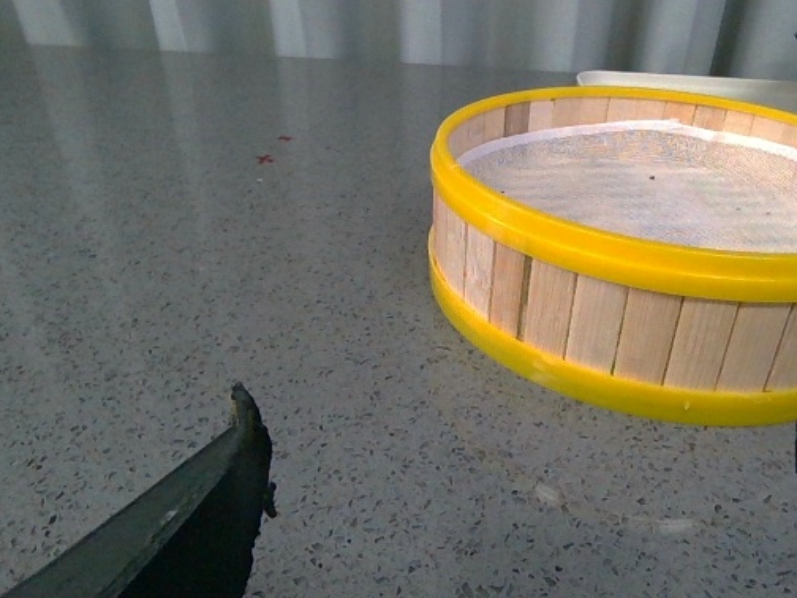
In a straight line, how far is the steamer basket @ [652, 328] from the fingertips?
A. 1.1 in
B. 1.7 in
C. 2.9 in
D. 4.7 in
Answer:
D
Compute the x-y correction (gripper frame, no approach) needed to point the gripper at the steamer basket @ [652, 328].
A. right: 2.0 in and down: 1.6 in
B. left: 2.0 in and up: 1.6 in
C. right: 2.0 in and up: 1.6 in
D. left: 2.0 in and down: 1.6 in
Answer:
A
